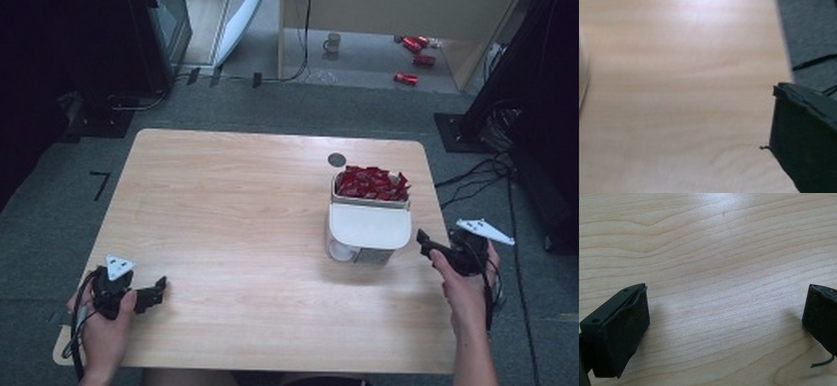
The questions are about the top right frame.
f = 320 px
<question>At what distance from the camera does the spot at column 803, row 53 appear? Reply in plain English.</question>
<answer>The distance between the lens and the spot at column 803, row 53 is 1.167 m.</answer>
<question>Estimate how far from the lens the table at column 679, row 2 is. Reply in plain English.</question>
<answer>As far as I can tell, the table at column 679, row 2 is 0.273 m from the camera.</answer>
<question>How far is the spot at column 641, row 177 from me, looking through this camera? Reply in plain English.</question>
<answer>In this image, the depth of the spot at column 641, row 177 is roughly 0.183 m.</answer>
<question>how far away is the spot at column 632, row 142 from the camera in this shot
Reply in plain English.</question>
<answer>Seen from the camera, the spot at column 632, row 142 lies at a depth of 0.195 m.</answer>
